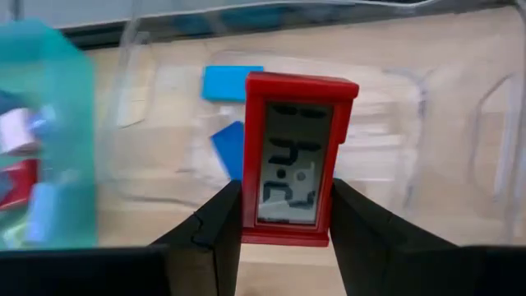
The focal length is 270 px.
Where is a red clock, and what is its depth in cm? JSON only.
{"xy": [298, 104], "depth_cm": 8.1}
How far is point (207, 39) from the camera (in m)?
0.294
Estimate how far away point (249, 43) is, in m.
0.284
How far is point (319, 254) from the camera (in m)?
0.247
